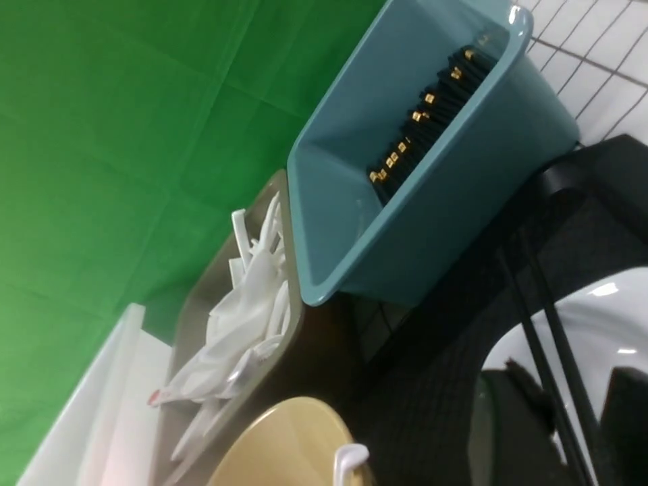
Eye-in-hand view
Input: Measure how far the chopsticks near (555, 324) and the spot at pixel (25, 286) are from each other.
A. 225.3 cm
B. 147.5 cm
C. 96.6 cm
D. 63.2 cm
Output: D.
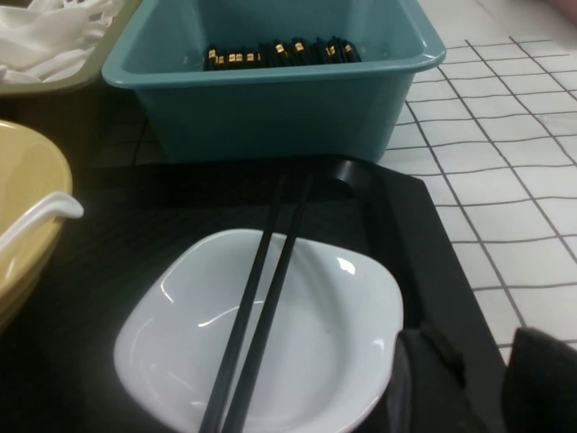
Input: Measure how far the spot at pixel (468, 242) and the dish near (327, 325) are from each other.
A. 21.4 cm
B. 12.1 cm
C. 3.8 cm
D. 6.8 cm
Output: B.
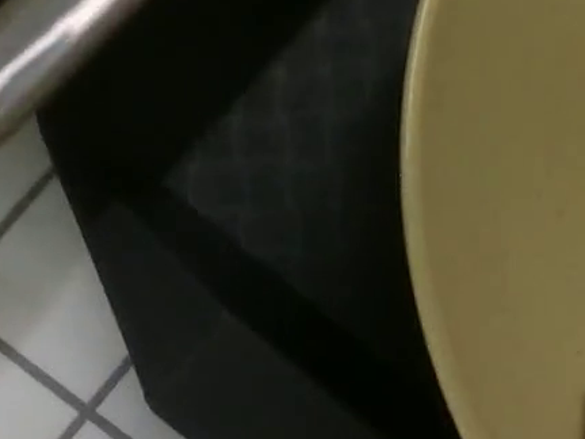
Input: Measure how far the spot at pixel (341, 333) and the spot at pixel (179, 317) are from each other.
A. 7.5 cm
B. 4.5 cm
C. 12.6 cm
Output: B.
